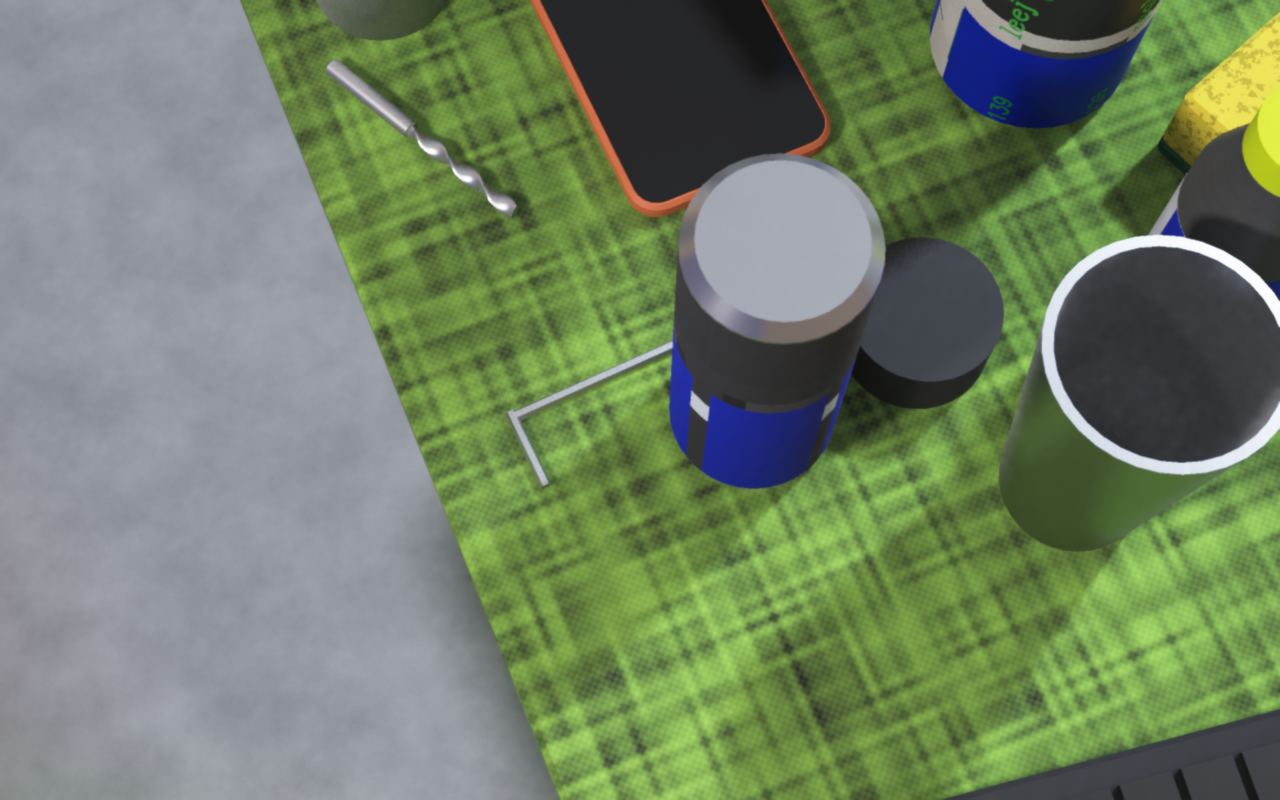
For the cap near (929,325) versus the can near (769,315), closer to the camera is the can.
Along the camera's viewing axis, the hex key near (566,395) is 58.8 cm out.
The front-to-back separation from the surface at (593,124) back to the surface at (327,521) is 63.7 cm.
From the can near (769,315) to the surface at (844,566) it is 14.1 cm.
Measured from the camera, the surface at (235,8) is 139.1 cm away.
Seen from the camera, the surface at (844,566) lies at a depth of 57.3 cm.
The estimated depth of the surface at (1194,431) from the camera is 53.5 cm.
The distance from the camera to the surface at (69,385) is 128.8 cm.
